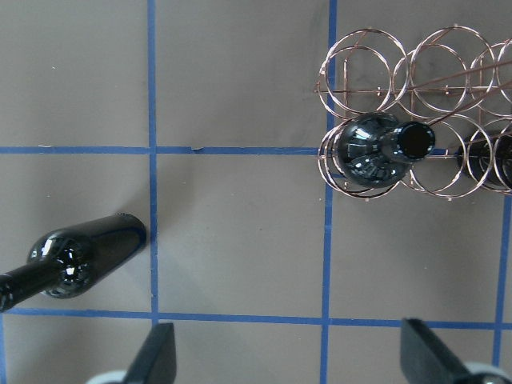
Question: What lateral offset separates the bottle at x=72, y=258 from the gripper's fingertips?
Answer: 19.4 centimetres to the left

Question: Can you tell how far the bottle at x=72, y=258 is from the camera?
Answer: about 36.1 centimetres

